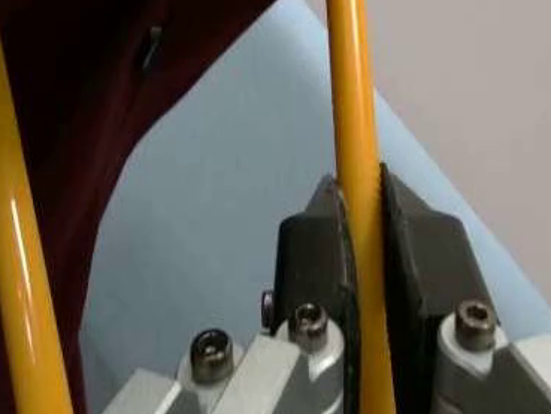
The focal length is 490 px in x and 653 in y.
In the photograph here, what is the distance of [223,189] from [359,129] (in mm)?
416

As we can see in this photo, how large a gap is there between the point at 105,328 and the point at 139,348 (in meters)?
0.053

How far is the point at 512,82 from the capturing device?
0.524 metres

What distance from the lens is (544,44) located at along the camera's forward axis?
506 mm

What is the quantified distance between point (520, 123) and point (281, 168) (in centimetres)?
27.0

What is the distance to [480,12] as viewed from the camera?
1.748 ft

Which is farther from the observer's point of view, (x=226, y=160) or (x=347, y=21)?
(x=226, y=160)

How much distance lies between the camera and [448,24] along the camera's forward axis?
0.549 meters

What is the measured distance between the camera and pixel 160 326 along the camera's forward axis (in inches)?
22.52

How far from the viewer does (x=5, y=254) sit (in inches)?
4.81

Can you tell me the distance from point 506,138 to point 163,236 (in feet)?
1.311

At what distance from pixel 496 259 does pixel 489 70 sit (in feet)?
0.574

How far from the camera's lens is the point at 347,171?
0.426ft

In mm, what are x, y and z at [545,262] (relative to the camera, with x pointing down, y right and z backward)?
(46, 299, -512)

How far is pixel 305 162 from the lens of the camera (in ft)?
1.665

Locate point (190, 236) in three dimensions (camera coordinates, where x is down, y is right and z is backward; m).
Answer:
(0.025, -0.094, -0.555)

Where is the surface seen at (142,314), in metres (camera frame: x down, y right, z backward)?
(0.095, -0.154, -0.582)

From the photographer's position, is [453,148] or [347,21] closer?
[347,21]

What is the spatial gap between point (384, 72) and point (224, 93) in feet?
0.642

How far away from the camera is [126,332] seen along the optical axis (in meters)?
0.592
